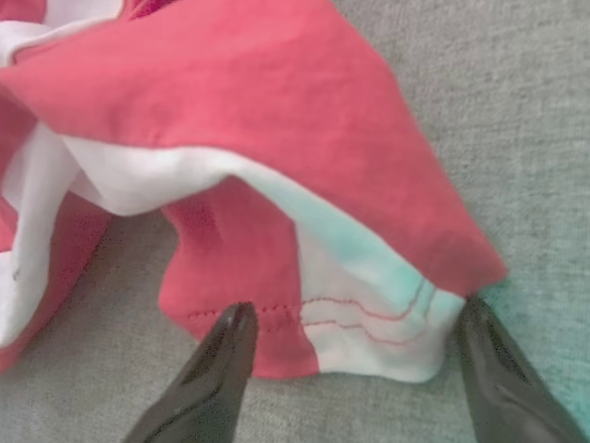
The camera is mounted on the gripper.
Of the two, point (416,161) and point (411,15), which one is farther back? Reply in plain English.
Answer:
That's point (411,15).
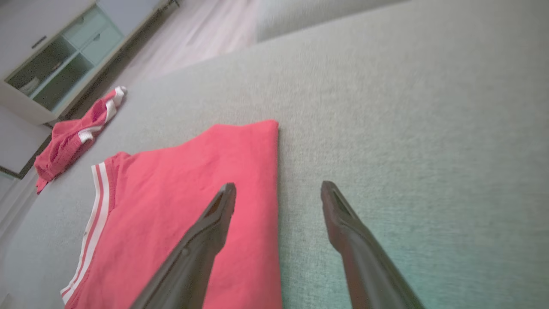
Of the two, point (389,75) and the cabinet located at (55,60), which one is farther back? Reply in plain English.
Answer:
That's the cabinet located at (55,60).
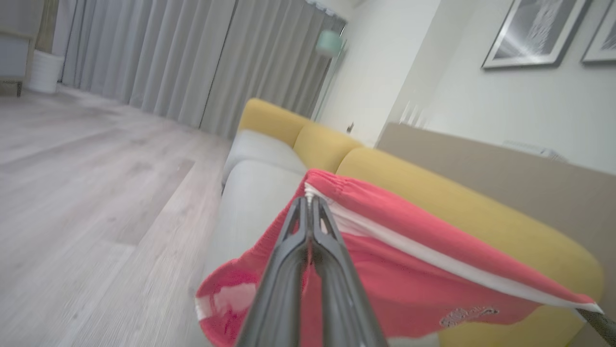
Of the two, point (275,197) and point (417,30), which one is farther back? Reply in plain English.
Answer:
That's point (417,30).
